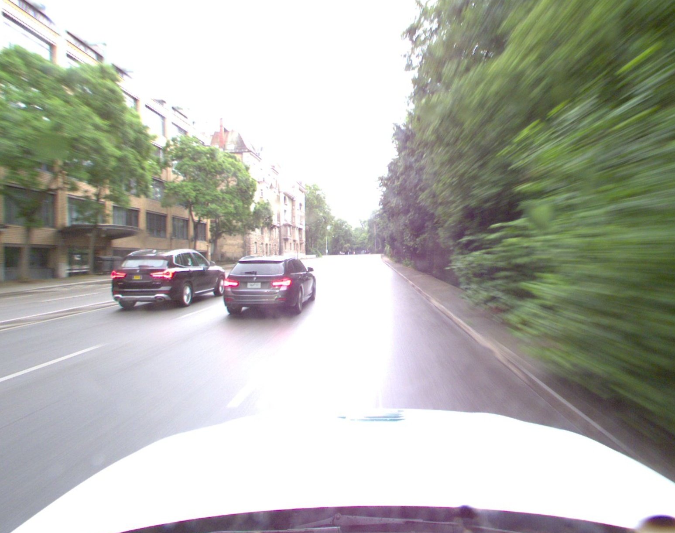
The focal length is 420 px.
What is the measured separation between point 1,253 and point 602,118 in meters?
36.6

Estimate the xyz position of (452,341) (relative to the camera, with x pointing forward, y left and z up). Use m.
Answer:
(6.94, -1.92, -1.21)

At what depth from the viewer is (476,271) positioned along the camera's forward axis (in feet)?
32.7

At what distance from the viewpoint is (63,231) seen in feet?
115

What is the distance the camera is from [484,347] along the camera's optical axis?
630cm

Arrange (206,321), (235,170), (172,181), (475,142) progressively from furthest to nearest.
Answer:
(235,170) > (172,181) > (206,321) > (475,142)

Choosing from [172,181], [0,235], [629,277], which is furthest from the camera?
[172,181]

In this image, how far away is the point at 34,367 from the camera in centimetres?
615

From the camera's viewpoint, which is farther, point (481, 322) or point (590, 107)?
point (481, 322)

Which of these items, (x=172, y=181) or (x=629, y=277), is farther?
(x=172, y=181)

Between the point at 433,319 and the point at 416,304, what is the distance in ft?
7.88

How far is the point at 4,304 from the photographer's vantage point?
15.5 m

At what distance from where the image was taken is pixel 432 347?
6.58 metres

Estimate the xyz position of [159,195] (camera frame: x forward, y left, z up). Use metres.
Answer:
(51.78, 21.00, 8.45)

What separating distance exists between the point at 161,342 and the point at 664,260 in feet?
24.1

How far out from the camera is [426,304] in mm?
11723

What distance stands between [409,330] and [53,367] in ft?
18.4

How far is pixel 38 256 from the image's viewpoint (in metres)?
34.7

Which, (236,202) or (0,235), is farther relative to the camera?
(236,202)

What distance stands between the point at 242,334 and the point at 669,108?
727 cm

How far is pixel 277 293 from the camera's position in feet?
30.3

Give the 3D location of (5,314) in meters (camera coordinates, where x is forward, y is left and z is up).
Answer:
(12.13, 8.92, -1.26)

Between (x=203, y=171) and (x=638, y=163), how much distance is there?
55.3m
